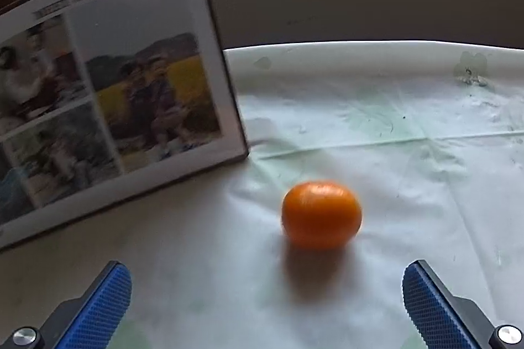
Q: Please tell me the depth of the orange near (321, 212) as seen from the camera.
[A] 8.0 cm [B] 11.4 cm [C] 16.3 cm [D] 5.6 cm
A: [C]
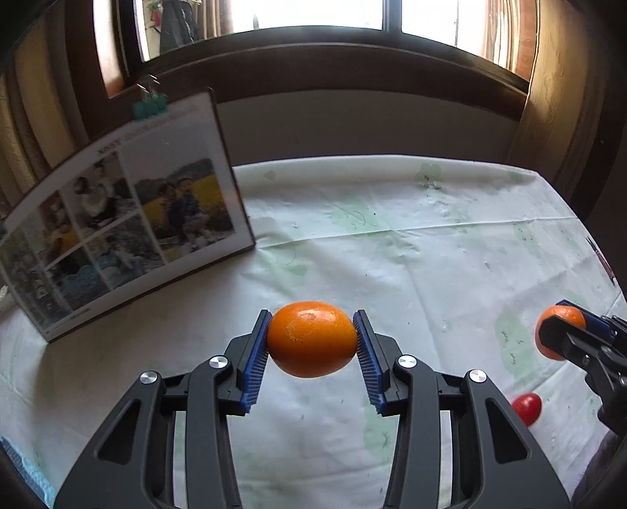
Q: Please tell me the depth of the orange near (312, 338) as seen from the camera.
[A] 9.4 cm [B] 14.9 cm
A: [A]
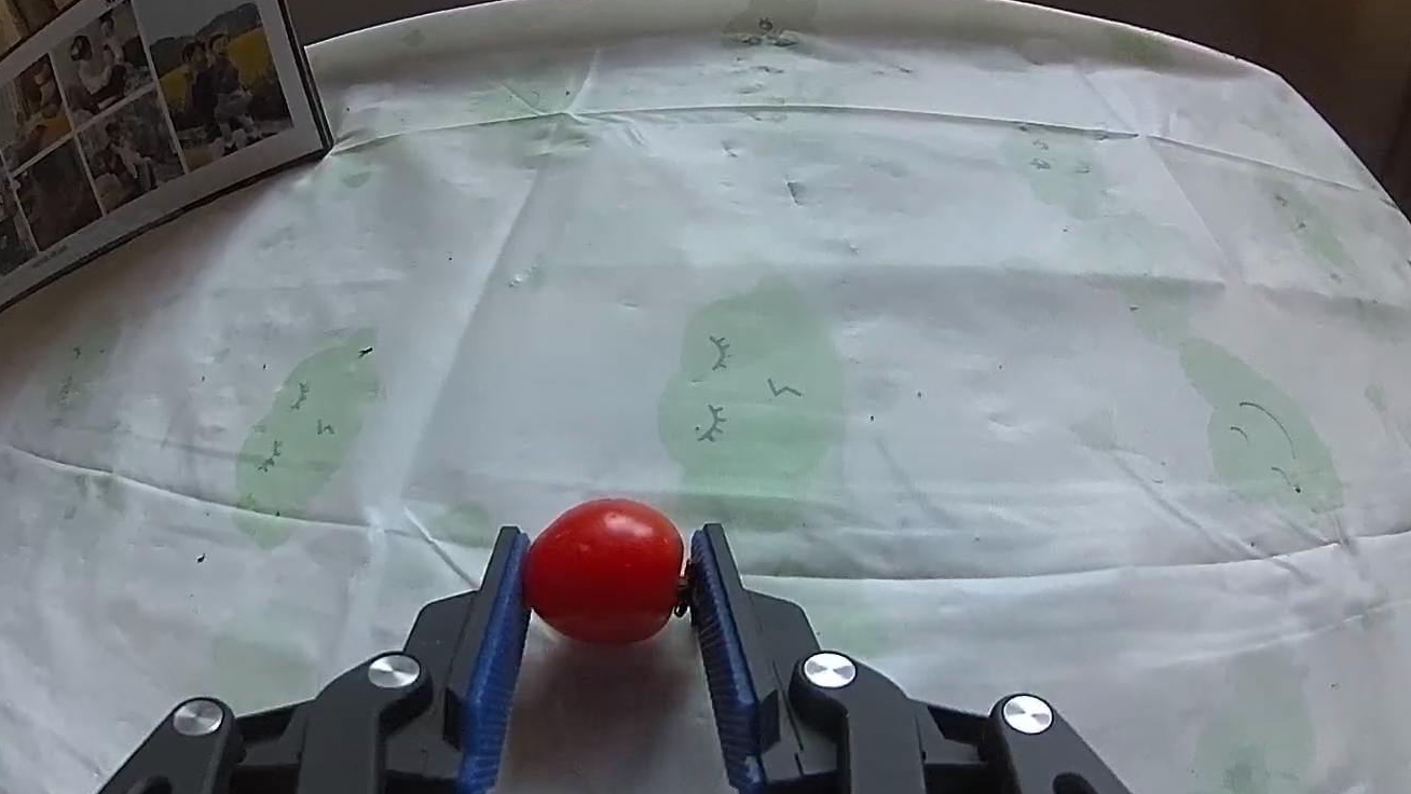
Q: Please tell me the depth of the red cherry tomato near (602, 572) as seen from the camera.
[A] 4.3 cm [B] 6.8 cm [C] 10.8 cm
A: [C]
